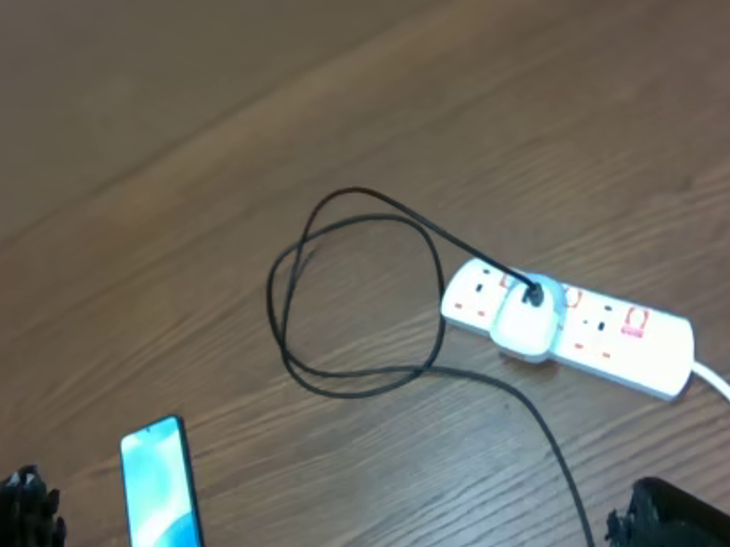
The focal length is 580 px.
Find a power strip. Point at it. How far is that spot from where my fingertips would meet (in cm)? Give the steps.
Where the fingertips would meet: pixel (345, 505), depth ≈ 9.5 cm
Power strip: pixel (593, 331), depth ≈ 47.9 cm
Ahead = object depth - fingertip depth = 47.9 - 9.5 = 38.4 cm
Right of the fingertips ≈ 20.4 cm
Down from the fingertips ≈ -0.2 cm
Total distance = √(ahead² + right² + down²) = √(38.4² + 20.4² + (-0.2)²) = 43.5 cm
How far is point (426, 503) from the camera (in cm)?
49.3
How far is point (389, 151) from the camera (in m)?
0.65
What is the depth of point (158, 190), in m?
0.76
